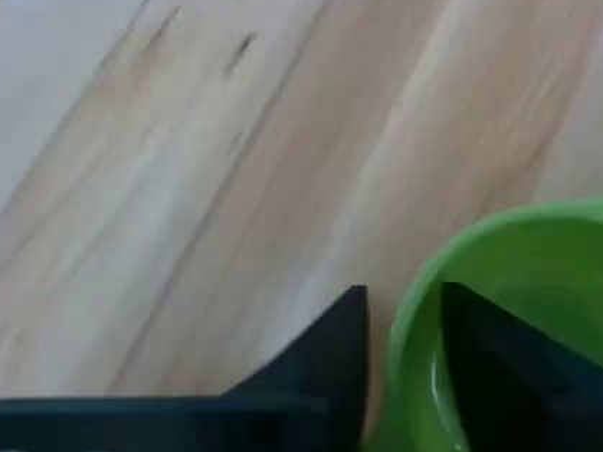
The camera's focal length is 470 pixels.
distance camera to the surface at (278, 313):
124mm
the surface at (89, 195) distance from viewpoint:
141mm
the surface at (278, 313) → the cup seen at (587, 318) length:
78mm
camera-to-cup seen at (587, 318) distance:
107mm
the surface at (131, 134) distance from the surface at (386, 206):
79mm
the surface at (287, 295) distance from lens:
125mm
